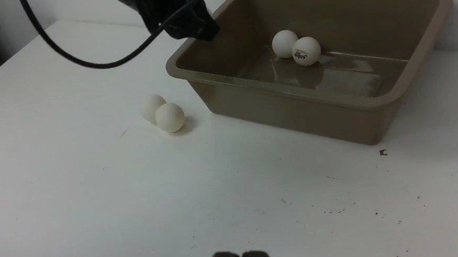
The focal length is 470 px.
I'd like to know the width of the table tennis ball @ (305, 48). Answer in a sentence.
The physical width of the table tennis ball @ (305, 48) comes out to 3.9 cm.
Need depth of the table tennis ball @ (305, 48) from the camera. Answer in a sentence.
The table tennis ball @ (305, 48) appears at a camera distance of 66.6 cm.
